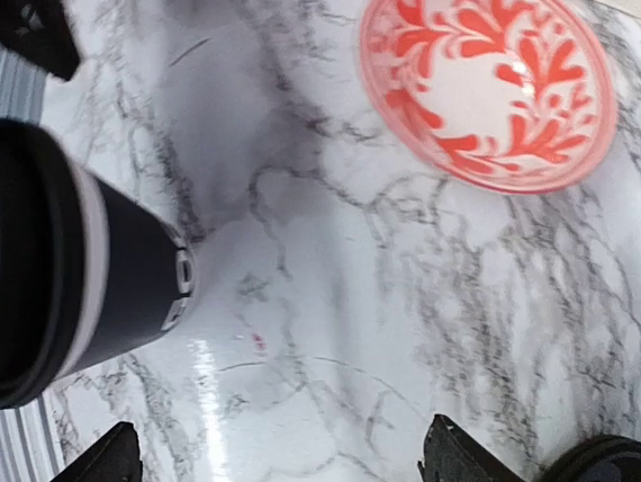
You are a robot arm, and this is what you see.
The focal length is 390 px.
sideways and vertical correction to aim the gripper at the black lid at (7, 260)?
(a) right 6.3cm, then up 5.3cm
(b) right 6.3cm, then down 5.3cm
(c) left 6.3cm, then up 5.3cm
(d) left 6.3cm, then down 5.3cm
c
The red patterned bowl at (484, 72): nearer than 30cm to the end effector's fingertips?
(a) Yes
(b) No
a
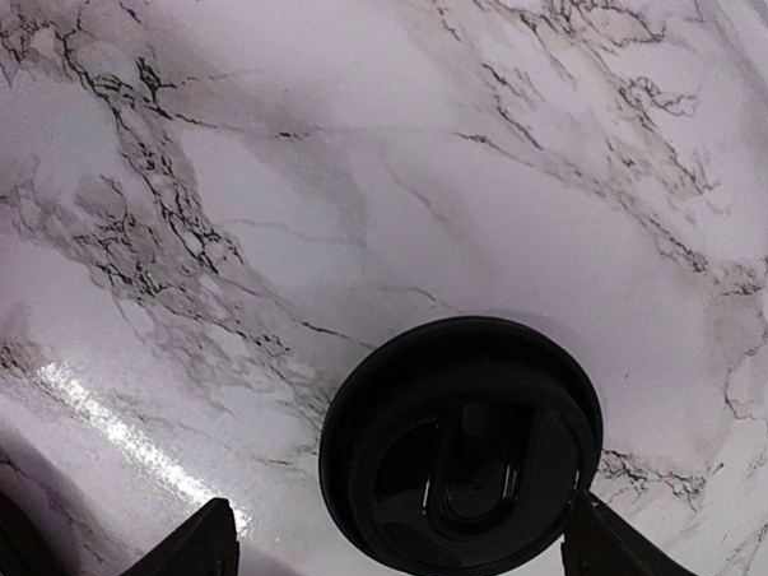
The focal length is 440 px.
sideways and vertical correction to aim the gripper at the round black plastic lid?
Right 1.6cm, then up 0.9cm.
